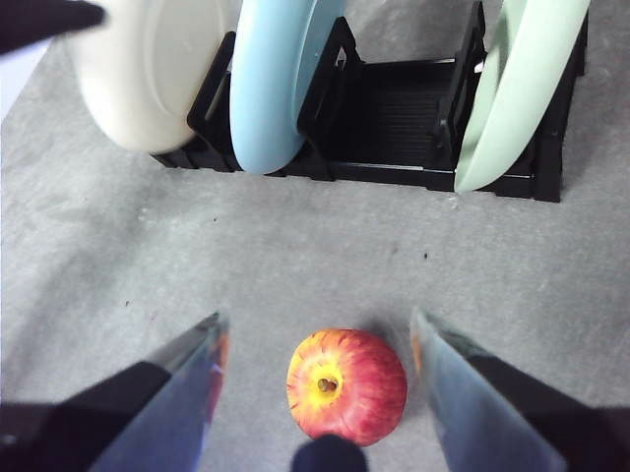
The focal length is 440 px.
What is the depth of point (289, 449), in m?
0.315
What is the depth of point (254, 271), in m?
0.390
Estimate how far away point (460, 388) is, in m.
0.094
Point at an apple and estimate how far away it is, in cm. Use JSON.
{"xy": [346, 379], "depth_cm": 25.3}
